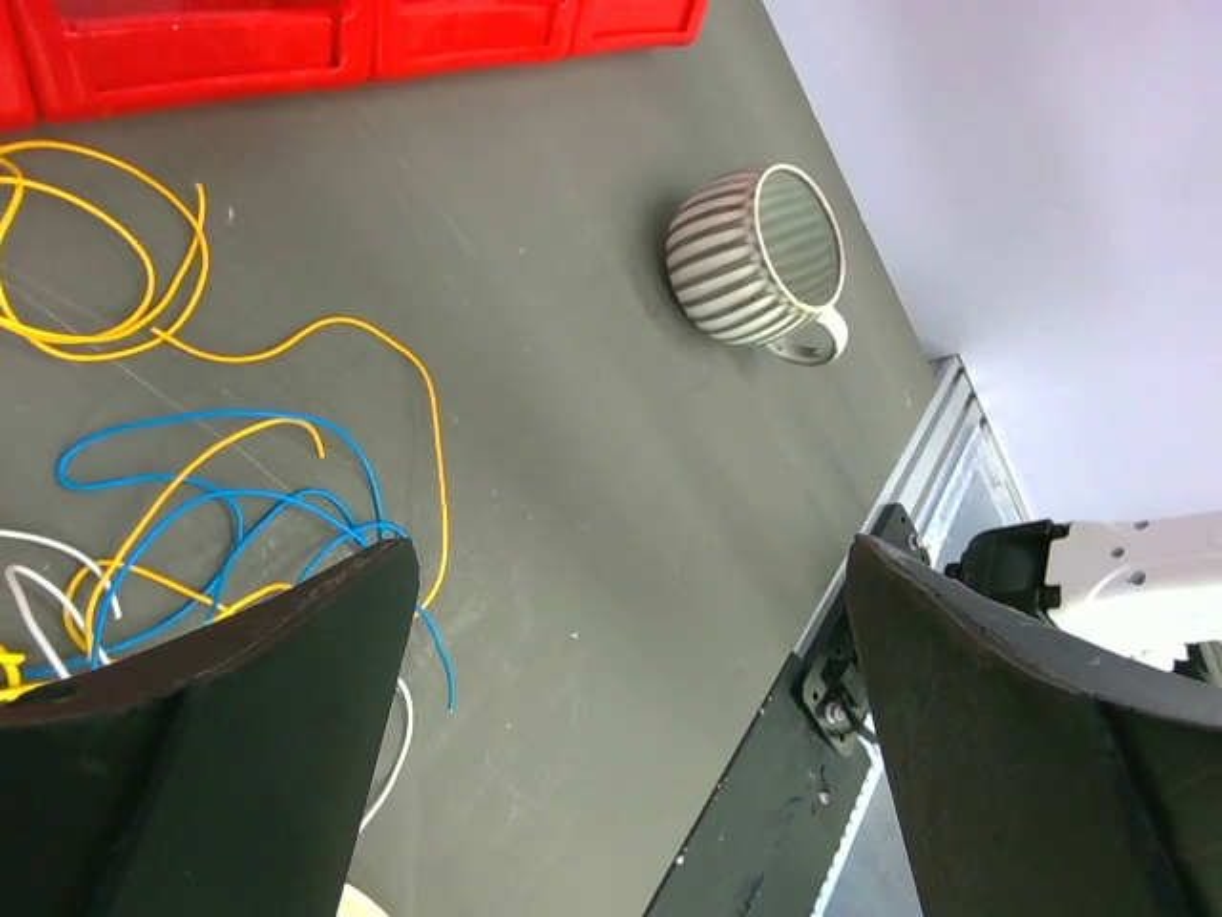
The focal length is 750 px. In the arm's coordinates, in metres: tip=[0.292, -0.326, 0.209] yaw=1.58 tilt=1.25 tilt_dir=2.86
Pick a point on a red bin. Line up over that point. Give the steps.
Red bin: at (104, 58)
Going straight down, the gripper lands at: (307, 608)
Error right in the picture ~ -0.100 m
Error up in the picture ~ 0.162 m
Picture right, in the arm's axes = (cos(yaw), sin(yaw)) = (cos(1.58), sin(1.58)) = (-0.009, 1.000)
Picture up, in the arm's axes = (-sin(yaw), cos(yaw)) = (-1.000, -0.009)
Move = error right * picture right + error up * picture up = -0.100 * (-0.009, 1.000) + 0.162 * (-1.000, -0.009) = (-0.161, -0.101) m
Target = tip + move = (0.292, -0.326) + (-0.161, -0.101) = (0.131, -0.427) m
Length of the move = sqrt((-0.161)**2 + (-0.101)**2) = 0.190 m
Lined up already (within 0.02 m)? 0.190 >= 0.02, so no
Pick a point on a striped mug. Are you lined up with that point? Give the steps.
Striped mug: at (753, 243)
Going straight down, the gripper lands at: (307, 608)
Error right in the picture ~ 0.183 m
Error up in the picture ~ 0.197 m
Picture right, in the arm's axes = (cos(yaw), sin(yaw)) = (cos(1.58), sin(1.58)) = (-0.009, 1.000)
Picture up, in the arm's axes = (-sin(yaw), cos(yaw)) = (-1.000, -0.009)
Move = error right * picture right + error up * picture up = 0.183 * (-0.009, 1.000) + 0.197 * (-1.000, -0.009) = (-0.199, 0.181) m
Target = tip + move = (0.292, -0.326) + (-0.199, 0.181) = (0.093, -0.145) m
Length of the move = sqrt((-0.199)**2 + 0.181**2) = 0.269 m
Lined up (within 0.02 m)? 0.269 >= 0.02, so no
